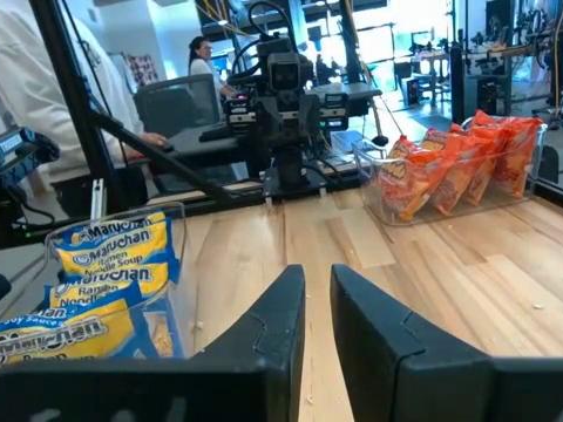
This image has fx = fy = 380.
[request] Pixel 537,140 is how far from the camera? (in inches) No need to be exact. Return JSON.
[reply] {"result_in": 21}
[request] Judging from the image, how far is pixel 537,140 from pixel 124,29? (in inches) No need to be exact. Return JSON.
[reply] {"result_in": 211}
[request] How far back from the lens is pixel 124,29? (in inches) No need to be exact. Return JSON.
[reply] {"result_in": 190}
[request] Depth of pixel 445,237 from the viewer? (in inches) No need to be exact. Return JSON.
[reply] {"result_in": 20}
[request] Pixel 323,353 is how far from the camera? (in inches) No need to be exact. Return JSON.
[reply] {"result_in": 14}
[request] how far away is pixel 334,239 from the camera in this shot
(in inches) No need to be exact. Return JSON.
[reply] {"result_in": 22}
